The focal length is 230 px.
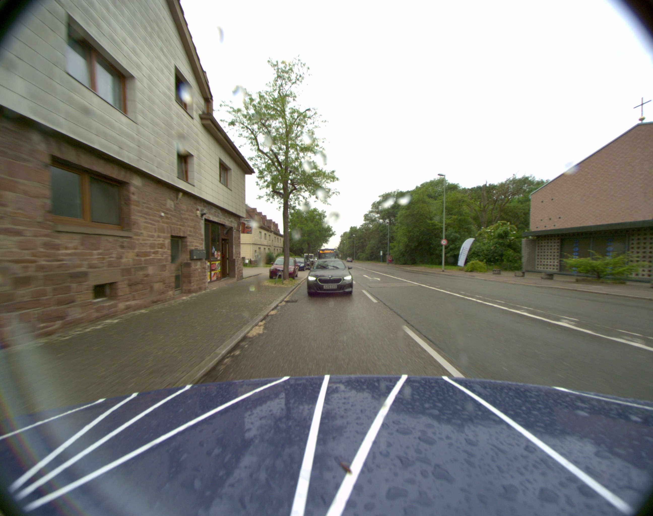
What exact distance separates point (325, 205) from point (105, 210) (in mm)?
7994

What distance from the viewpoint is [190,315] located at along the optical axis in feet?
20.0

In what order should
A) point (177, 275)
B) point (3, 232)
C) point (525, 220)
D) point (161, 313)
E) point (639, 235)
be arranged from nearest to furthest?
point (3, 232)
point (161, 313)
point (177, 275)
point (639, 235)
point (525, 220)

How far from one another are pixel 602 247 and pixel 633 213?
4507mm

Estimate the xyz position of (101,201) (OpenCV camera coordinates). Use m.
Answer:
(-5.18, -1.35, 5.26)

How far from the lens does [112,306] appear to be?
5.18 m

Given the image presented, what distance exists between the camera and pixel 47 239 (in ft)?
13.0

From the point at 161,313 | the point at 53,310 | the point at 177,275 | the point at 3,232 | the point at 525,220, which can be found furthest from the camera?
the point at 525,220

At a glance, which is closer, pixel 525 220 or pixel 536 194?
pixel 536 194

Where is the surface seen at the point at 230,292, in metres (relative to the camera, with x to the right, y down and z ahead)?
(-4.26, 1.40, 10.06)

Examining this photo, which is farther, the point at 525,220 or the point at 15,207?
the point at 525,220

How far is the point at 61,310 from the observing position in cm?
409

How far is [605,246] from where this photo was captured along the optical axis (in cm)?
1749

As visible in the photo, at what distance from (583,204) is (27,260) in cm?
3495

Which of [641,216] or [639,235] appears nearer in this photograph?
[639,235]

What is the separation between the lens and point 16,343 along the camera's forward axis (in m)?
3.50

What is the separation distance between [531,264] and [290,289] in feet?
81.1

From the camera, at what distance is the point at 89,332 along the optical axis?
460 cm

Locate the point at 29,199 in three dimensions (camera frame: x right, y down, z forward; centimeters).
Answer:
(-486, -100, 373)

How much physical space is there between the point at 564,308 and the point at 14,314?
1250 cm

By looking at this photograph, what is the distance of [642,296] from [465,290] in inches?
262

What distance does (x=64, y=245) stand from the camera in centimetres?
427

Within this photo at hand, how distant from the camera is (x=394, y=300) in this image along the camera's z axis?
845 cm
